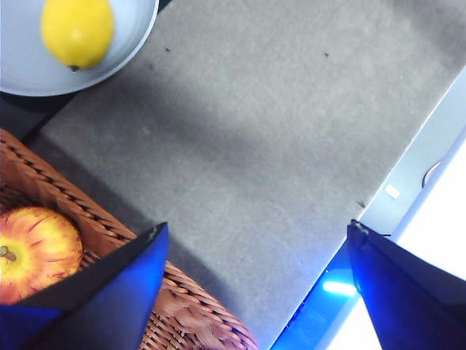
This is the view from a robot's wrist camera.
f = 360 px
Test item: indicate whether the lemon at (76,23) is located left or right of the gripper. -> Left, as far as I can tell.
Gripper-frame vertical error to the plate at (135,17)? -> It's 3.1in up in the gripper's frame.
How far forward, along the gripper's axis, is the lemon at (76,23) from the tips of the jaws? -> Roughly 8.1in ahead of the tips.
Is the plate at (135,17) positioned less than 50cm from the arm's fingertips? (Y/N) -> Y
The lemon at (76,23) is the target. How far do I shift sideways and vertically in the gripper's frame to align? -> The gripper should go 6.0in left and 2.9in up.
